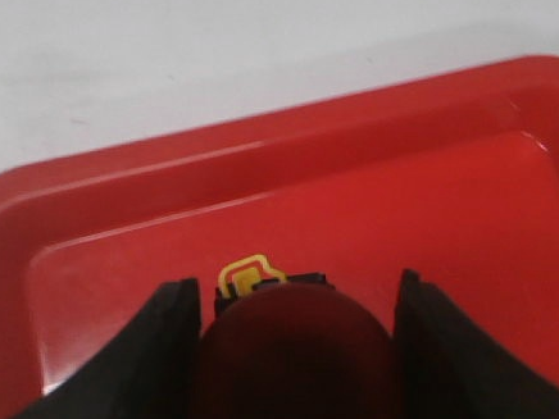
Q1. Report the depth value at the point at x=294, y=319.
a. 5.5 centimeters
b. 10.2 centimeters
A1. b

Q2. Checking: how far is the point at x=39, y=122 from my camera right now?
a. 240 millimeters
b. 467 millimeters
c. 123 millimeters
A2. a

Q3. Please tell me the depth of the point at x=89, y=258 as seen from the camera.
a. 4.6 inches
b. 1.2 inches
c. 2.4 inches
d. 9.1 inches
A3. d

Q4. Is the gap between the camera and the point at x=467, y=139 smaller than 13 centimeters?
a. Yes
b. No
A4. b

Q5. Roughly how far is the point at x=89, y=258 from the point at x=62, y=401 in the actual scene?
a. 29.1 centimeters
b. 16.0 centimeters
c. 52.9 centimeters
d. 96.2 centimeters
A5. b

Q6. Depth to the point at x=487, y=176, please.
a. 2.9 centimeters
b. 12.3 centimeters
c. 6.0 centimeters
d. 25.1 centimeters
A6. d

